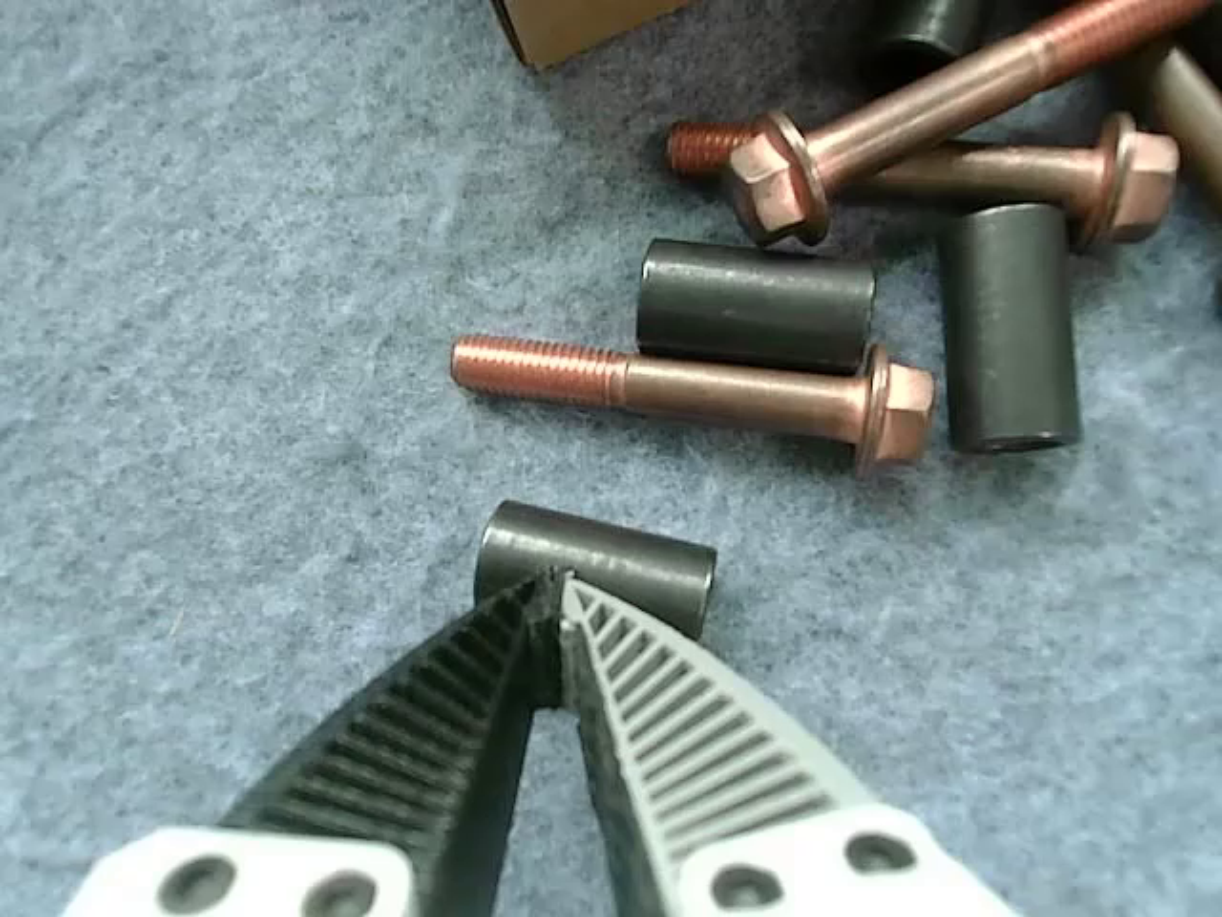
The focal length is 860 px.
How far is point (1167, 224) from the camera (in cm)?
13.7
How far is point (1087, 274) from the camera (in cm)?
13.7
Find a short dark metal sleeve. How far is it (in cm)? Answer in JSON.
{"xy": [1012, 373], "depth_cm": 12.2}
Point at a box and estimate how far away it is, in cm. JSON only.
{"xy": [548, 29], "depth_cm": 14.3}
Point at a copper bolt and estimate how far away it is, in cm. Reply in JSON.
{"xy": [1114, 186], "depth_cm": 12.3}
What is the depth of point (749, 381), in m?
0.131
